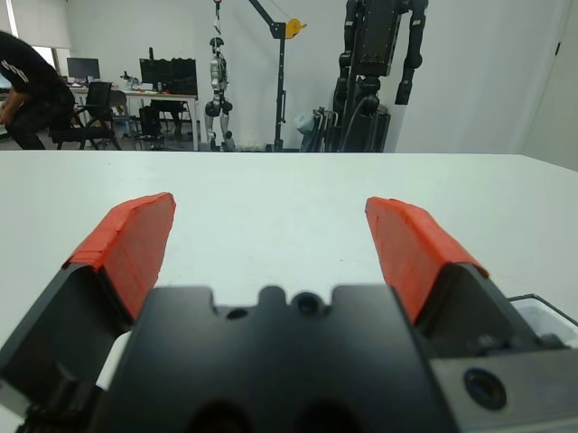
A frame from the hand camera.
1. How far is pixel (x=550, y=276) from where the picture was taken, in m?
0.242 metres.
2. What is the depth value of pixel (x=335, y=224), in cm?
30.6 centimetres.
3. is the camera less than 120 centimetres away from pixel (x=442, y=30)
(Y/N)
N.
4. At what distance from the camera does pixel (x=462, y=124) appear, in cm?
231.2 centimetres.
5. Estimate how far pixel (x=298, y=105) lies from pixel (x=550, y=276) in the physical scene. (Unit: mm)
3163 millimetres.
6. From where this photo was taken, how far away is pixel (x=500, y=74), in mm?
2118 millimetres.
